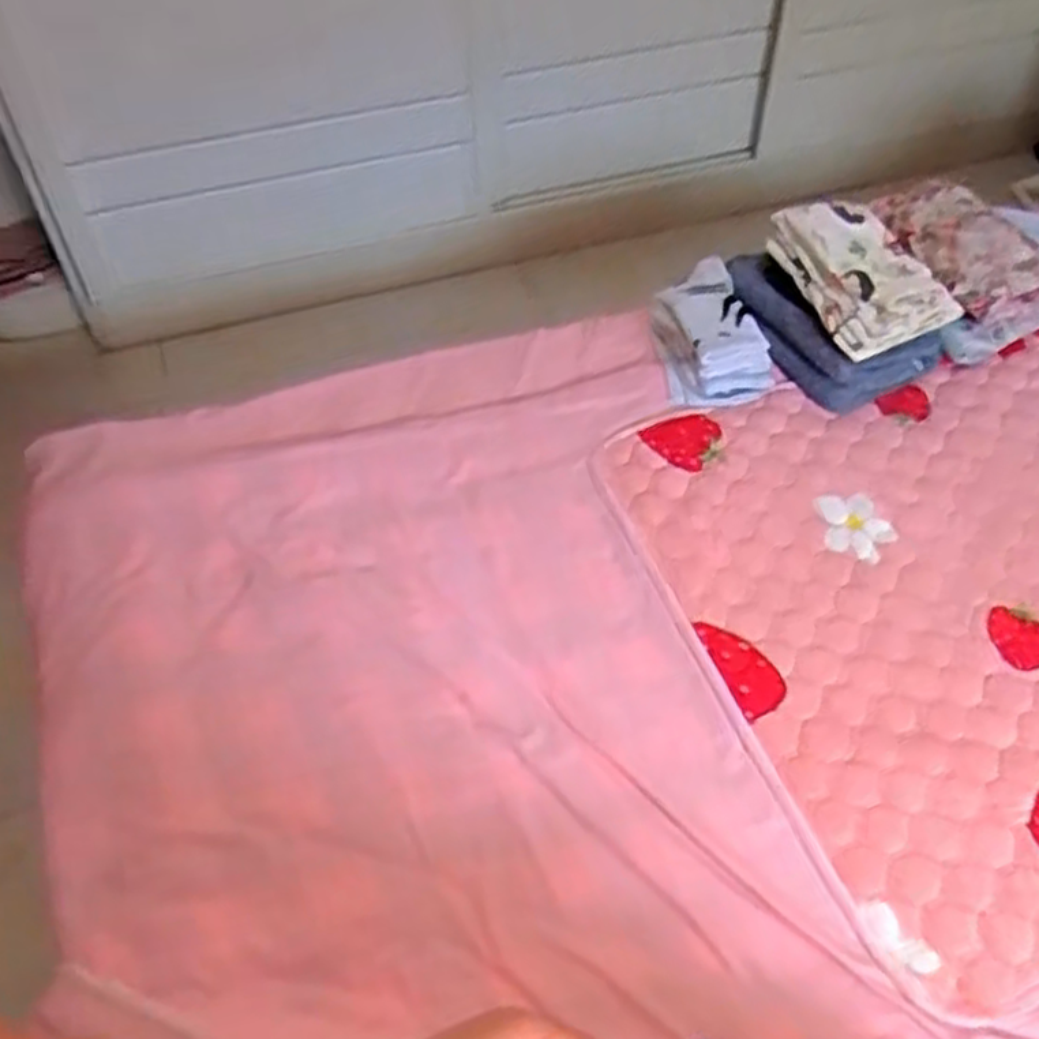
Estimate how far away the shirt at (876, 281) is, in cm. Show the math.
Edges: (805, 203), (907, 343)
True size ≈ 20.8 cm
Size in pixels = √((907 − 805)² + (343 − 203)²) = 173 px
Focal length ≈ 970 px
Distance = focal length × true size ÷ size in pixels = 970 × 20.8 ÷ 173 = 116.6 cm
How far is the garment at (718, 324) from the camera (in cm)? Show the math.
Edges: (701, 260), (743, 401)
True size ≈ 18.2 cm
Size in pixels = √((743 − 701)² + (401 − 260)²) = 147 px
Distance = focal length × true size ÷ size in pixels = 970 × 18.2 ÷ 147 = 120.1 cm
